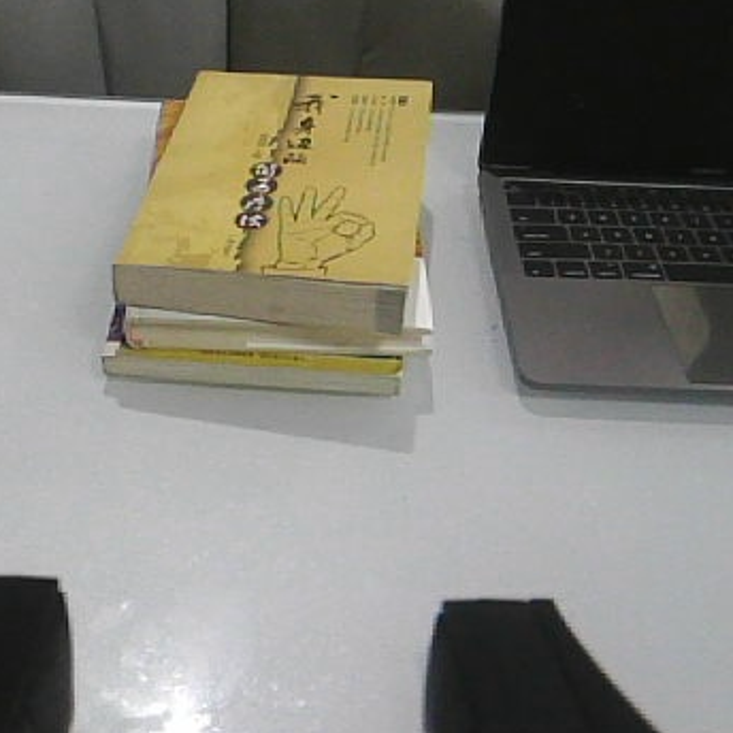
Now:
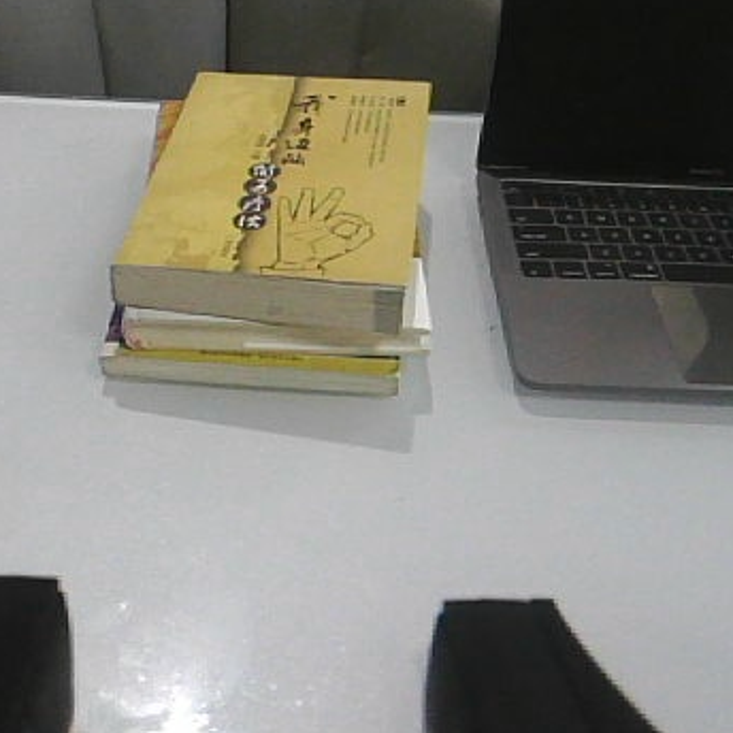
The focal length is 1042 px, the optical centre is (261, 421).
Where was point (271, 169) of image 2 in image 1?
[273, 168]
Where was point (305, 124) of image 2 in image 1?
[307, 123]
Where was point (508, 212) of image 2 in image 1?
[510, 211]
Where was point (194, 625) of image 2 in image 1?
[196, 625]
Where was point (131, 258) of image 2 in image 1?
[132, 258]
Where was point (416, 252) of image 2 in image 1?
[418, 252]
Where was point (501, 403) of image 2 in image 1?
[503, 403]
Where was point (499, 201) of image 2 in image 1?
[501, 200]
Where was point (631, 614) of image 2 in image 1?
[634, 615]
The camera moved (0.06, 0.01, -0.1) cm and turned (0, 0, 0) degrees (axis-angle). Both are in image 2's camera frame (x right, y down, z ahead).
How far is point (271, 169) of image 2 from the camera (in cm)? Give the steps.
Same point in image 1: (273, 168)
Lens distortion: small
Corrected for the turn = (273, 168) rotated by (0, 0, 0) degrees = (273, 168)
Disparity in x = 273 - 271 = 2 px, too small to triangulate
Estimated depth ~ 57.2 cm
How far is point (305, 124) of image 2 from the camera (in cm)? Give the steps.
Same point in image 1: (307, 123)
Lens distortion: small
Corrected for the turn = (307, 123) rotated by (0, 0, 0) degrees = (307, 123)
Disparity in x = 307 - 305 = 2 px, too small to triangulate
Estimated depth ~ 60.7 cm
